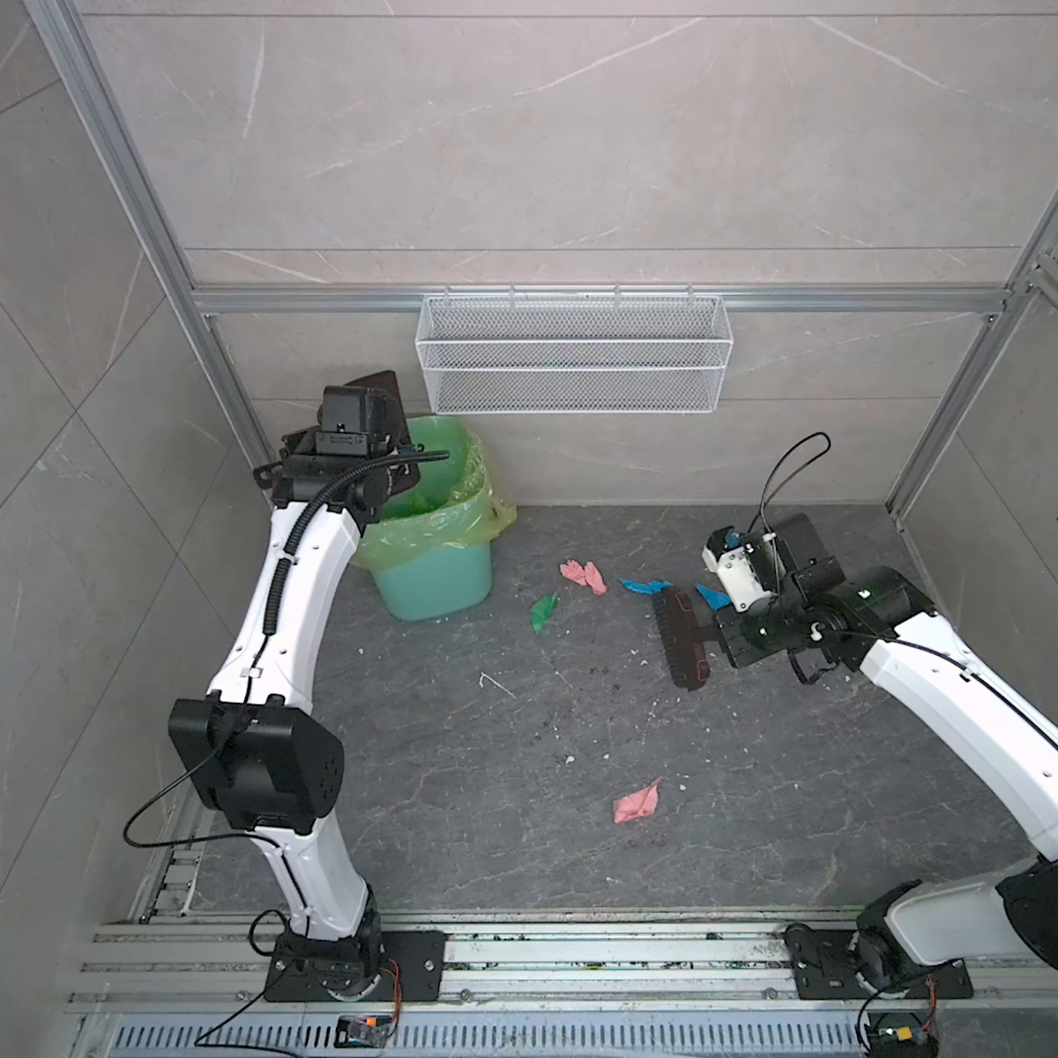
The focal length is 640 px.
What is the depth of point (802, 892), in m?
0.810
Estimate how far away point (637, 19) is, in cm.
70.2
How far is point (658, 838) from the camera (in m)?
0.849
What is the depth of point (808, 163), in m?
0.813
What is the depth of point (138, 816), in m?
0.414
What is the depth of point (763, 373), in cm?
104.7
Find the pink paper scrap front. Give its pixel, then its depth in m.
(642, 801), 0.875 m
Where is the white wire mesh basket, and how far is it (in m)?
(472, 365), 0.955 m
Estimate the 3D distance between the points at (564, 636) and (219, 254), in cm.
75.0
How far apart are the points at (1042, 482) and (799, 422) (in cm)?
36.3
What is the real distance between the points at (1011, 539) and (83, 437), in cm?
127.2
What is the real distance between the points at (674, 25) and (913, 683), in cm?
73.0
